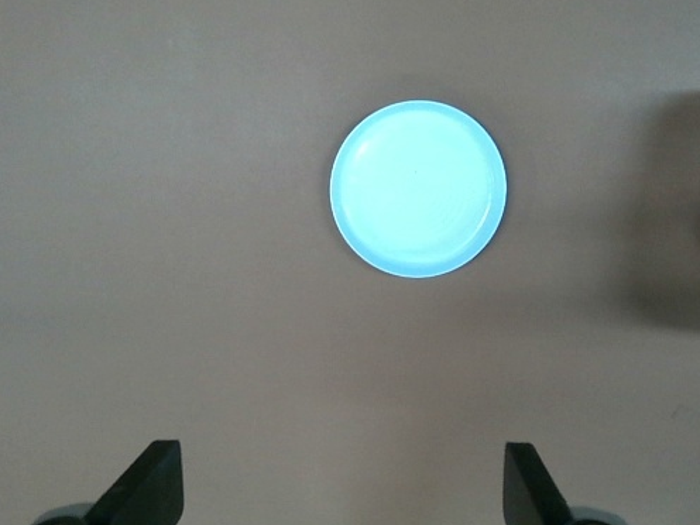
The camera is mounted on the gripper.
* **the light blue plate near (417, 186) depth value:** 588 mm
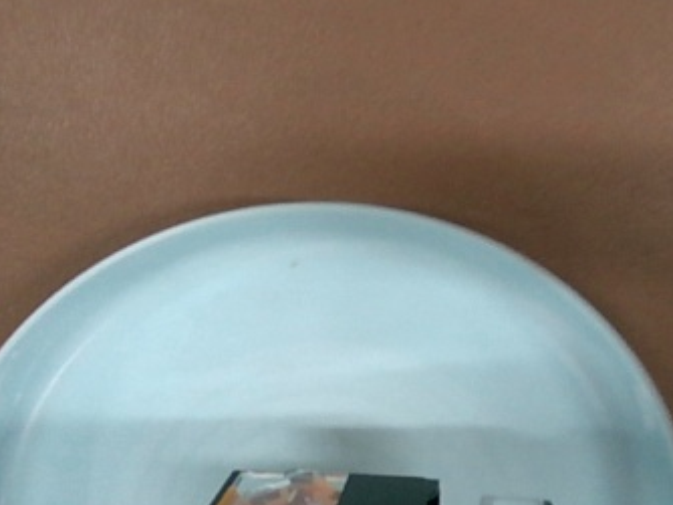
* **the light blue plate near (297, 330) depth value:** 196 mm
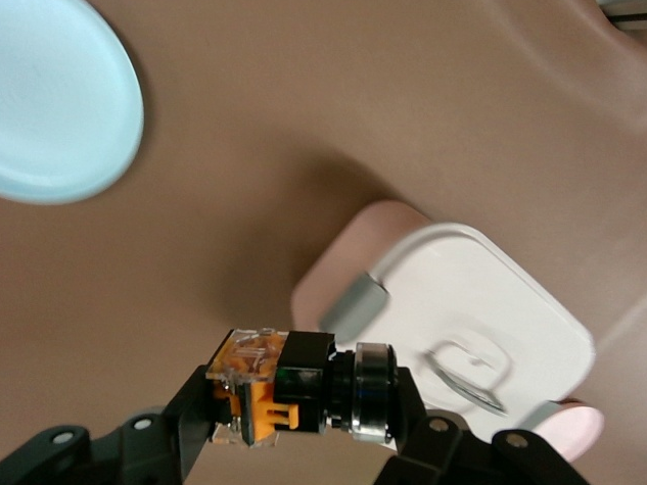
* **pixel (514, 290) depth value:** 370 mm
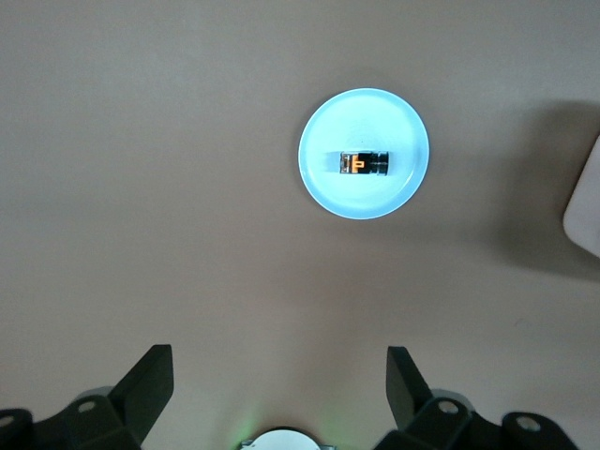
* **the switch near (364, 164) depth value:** 502 mm
